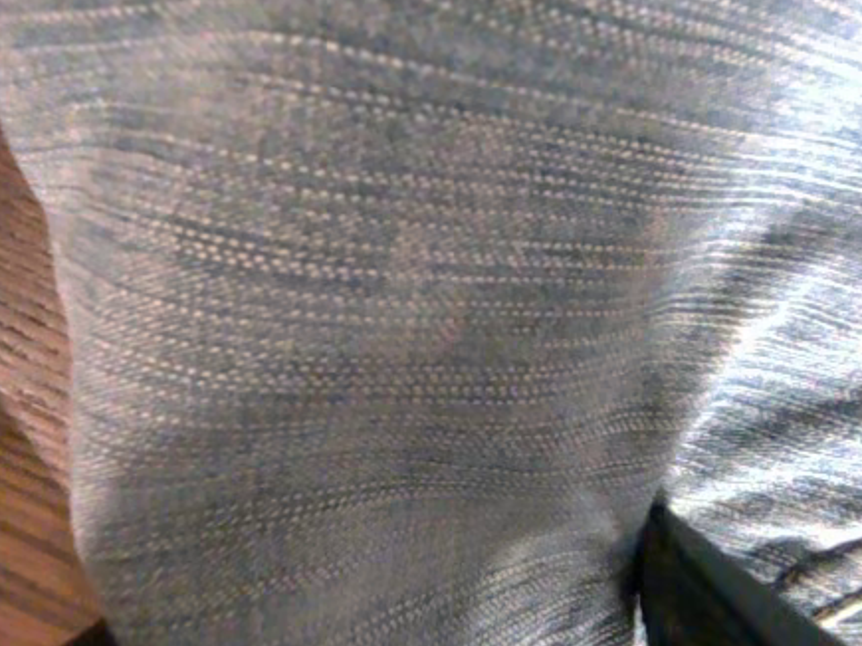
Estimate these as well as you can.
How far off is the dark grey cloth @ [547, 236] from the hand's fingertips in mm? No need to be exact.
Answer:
49 millimetres.
